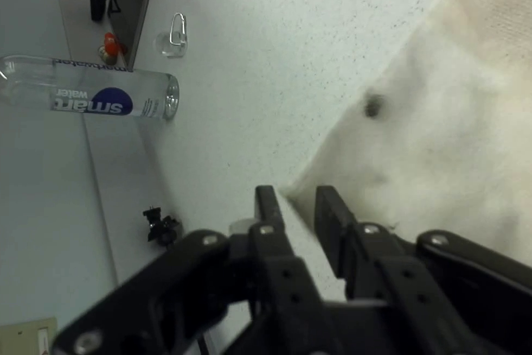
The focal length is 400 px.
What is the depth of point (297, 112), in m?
0.375
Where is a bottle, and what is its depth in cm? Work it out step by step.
Pixel: (52, 84)
Edge pixels: (66, 110), (71, 60)
Size in the image = √((71 − 66)² + (110 − 60)²) = 50 px
Real size ≈ 7.0 cm
Depth = focal length × real size / size in the image = 400 × 7.0 / 50 = 56.0 cm
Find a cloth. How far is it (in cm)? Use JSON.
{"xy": [440, 157], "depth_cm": 25.1}
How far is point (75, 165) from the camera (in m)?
0.693
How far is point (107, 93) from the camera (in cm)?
57.5
